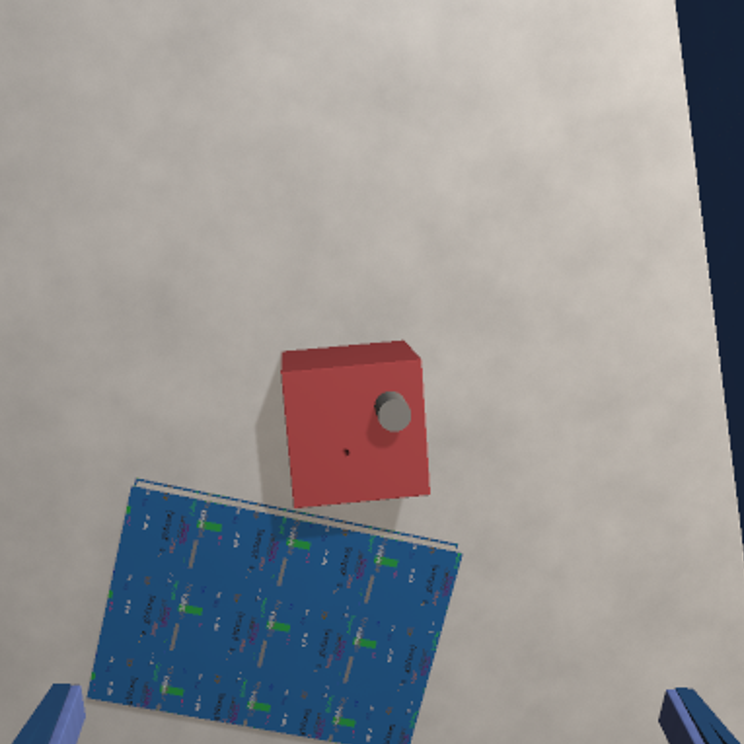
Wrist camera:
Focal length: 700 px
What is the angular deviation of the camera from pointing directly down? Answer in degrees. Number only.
15
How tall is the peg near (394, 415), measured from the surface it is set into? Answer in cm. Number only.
1.9
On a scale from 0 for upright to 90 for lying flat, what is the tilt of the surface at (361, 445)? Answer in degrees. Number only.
90
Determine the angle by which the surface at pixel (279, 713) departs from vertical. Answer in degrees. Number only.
90
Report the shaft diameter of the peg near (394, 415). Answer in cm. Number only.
1.9
